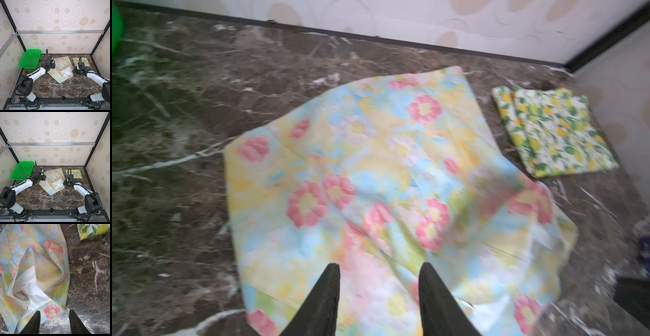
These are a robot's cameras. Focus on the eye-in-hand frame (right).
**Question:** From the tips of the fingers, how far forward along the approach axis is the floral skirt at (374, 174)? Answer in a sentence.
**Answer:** Along the tool axis, the floral skirt at (374, 174) sits beyond the tool tip by 165 millimeters.

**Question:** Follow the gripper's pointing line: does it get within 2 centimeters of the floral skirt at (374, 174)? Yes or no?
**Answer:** No.

